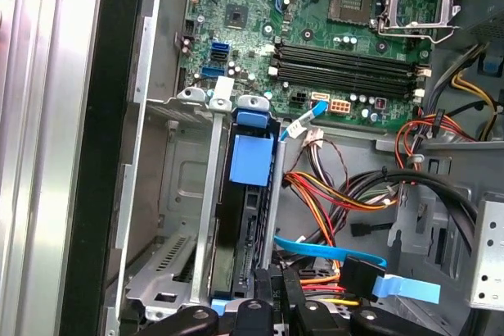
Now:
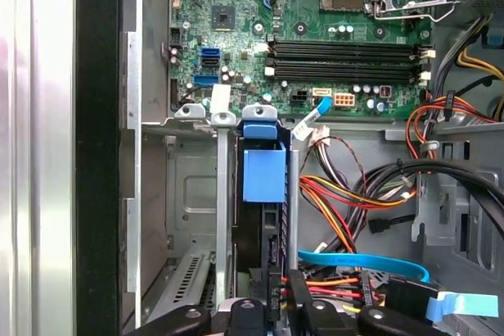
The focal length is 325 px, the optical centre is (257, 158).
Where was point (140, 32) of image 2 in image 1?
[155, 18]
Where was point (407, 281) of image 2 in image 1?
[360, 260]
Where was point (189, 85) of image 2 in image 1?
[196, 75]
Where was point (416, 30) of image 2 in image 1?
[417, 49]
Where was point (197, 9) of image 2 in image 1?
[213, 5]
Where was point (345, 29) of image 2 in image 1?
[349, 40]
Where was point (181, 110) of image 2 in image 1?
[183, 92]
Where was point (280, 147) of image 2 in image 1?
[268, 137]
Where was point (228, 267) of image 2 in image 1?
[208, 242]
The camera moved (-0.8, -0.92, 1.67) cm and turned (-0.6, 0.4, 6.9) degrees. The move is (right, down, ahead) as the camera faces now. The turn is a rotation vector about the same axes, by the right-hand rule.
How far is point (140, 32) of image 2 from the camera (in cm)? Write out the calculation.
In image 1: (155, 18)
Lens distortion: small
Without the rotation = (155, 18) rotated by (0.6, -0.4, -6.9) degrees = (136, 27)
Parallax in y = 27 - 32 = -5 px, too small to triangulate
Depth: about 15.0 cm
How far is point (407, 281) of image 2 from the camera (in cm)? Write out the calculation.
In image 1: (360, 260)
Lens distortion: small
Without the rotation = (360, 260) rotated by (0.6, -0.4, -6.9) degrees = (368, 243)
Parallax in x = 368 - 407 = -39 px
Pixels from centre = 368 - 257 = 111 px
Depth = (focal length * move right - pixels from centre * move ahead) / parallax = (325 * (-0.8) - 111 * 1.67) / (-39) = (-260 - 185.37) / (-39) = -445.37 / (-39) = 11.4 cm
